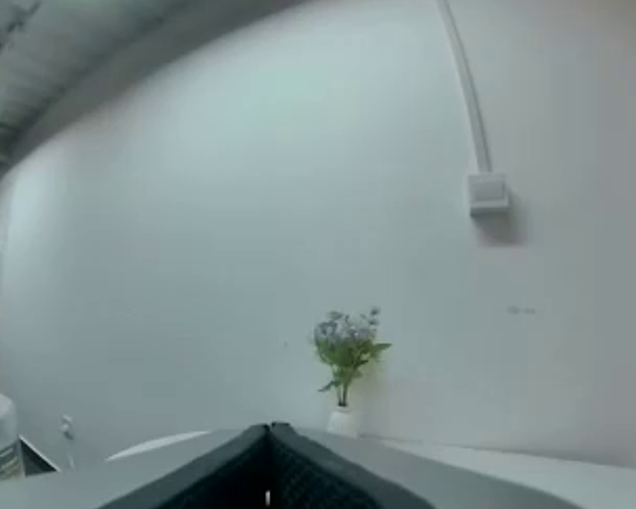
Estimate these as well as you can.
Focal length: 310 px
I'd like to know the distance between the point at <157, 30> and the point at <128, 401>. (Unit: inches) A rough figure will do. ~72 inches
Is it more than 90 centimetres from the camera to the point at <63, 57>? yes
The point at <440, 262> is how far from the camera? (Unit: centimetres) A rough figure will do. ~71 centimetres
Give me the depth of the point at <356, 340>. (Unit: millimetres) ~584 millimetres
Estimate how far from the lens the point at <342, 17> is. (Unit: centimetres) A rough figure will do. ~93 centimetres
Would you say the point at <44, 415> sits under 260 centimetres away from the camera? yes
